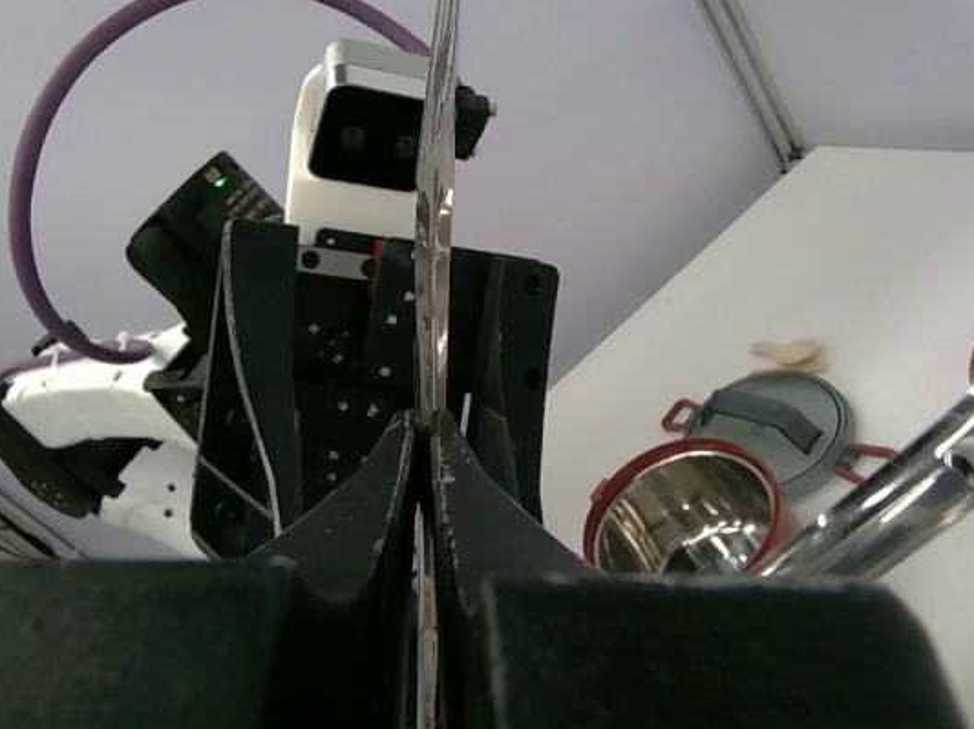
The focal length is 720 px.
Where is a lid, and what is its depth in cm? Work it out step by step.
Pixel: (783, 415)
Edges: (722, 388), (844, 461)
Apparent size = sqrt((844 - 722)^2 + (461 - 388)^2) = 142 px
True size ≈ 11.2 cm
Depth = focal length * true size / apparent size = 720 * 11.2 / 142 = 56.8 cm
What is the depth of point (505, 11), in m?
0.81
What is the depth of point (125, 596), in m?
0.03
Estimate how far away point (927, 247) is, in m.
0.67
